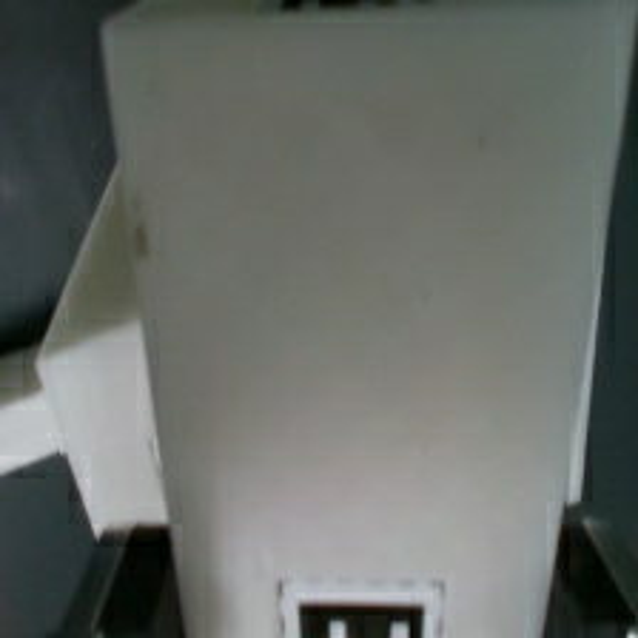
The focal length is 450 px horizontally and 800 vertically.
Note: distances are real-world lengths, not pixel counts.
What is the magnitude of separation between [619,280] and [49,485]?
0.341 m

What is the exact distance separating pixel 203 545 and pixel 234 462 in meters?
0.010

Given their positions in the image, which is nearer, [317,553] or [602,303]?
[317,553]

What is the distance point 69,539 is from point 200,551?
0.250 meters

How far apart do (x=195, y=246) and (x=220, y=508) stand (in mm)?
24

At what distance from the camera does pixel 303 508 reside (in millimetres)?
68

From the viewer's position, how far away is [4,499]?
0.851 feet

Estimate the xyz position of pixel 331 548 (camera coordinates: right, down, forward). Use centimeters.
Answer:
(0.1, 2.0, 7.0)

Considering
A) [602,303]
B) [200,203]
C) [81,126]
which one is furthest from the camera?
[602,303]

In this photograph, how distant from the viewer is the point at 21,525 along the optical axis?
0.266 metres

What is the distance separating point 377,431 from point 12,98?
21.2cm

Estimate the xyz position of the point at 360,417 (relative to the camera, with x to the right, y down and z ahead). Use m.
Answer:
(0.005, 0.008, 0.065)

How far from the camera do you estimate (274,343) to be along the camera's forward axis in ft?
0.205

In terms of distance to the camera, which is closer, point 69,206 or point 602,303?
point 69,206

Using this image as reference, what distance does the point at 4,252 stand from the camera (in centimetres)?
22.1

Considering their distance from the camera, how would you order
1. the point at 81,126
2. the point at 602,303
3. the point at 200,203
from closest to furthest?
the point at 200,203 < the point at 81,126 < the point at 602,303

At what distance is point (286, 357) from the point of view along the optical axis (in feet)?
0.206

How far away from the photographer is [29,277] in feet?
0.742

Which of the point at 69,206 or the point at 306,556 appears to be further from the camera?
the point at 69,206

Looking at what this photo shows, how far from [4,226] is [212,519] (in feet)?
0.679

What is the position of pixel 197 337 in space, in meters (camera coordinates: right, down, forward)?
(-0.017, 0.002, 0.062)

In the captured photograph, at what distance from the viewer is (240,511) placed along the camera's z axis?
6.9cm

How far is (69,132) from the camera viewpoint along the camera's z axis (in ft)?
0.687
